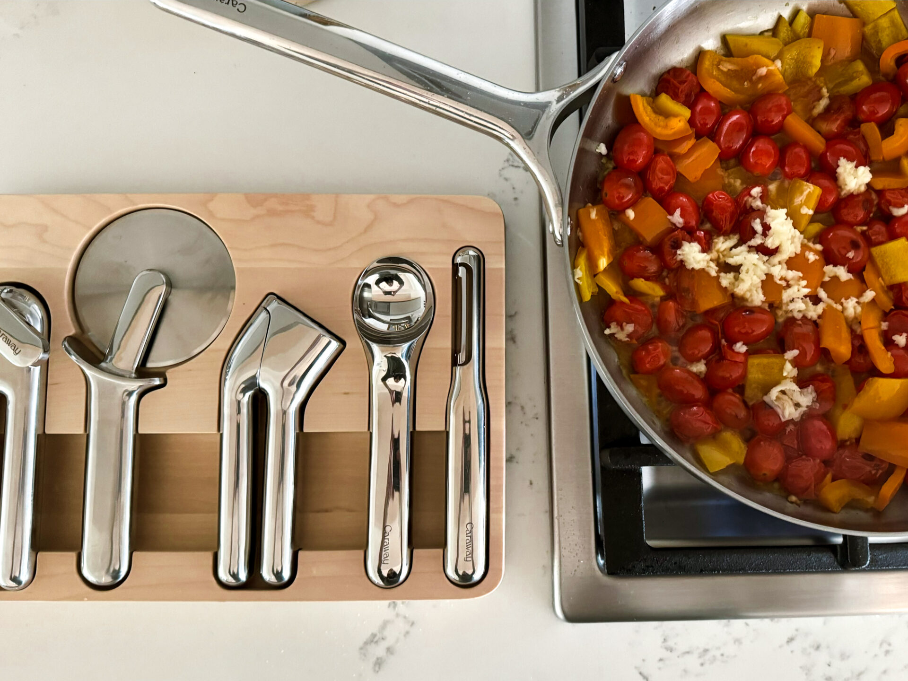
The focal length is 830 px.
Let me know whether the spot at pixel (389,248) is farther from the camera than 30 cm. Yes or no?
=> Yes.
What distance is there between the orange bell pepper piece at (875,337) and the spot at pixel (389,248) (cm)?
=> 25 cm.
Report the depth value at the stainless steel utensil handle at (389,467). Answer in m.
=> 0.40 m.
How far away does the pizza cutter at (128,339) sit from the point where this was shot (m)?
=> 0.41 m.
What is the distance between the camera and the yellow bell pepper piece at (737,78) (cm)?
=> 43 cm.
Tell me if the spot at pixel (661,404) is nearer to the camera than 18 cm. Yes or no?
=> No.
